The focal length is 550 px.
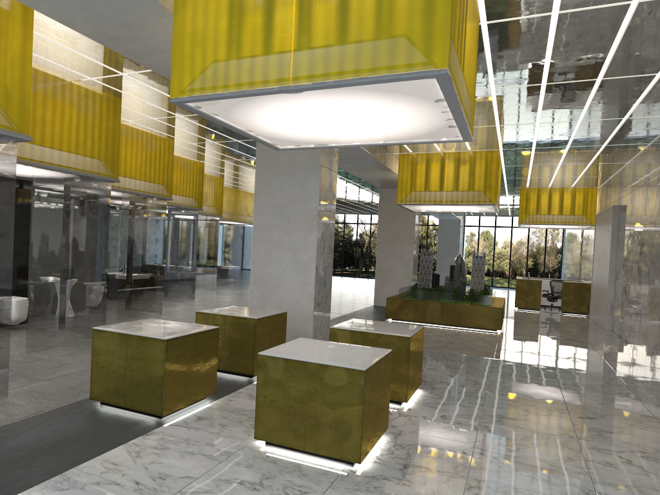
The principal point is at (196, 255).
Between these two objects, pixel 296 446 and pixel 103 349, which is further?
pixel 103 349

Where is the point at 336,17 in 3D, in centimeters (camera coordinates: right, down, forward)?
(144, -243, 560)

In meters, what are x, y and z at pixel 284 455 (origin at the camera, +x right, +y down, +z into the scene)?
(1.03, 2.35, 6.48)

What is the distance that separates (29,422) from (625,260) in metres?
19.9

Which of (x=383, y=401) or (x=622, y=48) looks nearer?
(x=383, y=401)

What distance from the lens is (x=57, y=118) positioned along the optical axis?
38.3 ft

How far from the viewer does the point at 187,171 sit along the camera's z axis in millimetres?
22363

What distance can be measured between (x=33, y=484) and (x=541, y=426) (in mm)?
7202

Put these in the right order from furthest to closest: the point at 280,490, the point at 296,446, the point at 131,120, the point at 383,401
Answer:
the point at 131,120 → the point at 383,401 → the point at 296,446 → the point at 280,490

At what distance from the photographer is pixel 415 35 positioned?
523 cm

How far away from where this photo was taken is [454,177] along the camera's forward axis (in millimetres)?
18281

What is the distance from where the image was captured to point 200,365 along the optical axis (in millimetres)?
8214

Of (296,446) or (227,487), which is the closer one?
(227,487)

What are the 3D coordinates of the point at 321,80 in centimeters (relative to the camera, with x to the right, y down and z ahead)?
(130, -181, 568)

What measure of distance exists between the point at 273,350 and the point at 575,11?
6.30 meters

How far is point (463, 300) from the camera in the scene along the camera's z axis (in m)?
18.7

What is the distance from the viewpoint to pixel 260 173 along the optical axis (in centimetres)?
1324

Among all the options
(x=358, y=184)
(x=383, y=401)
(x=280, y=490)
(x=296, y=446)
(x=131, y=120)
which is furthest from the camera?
(x=358, y=184)

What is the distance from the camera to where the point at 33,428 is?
22.8 ft

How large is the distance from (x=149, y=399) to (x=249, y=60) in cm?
452

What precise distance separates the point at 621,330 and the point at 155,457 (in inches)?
748

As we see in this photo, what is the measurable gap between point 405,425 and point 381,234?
729 inches

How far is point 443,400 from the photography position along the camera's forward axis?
30.4 ft
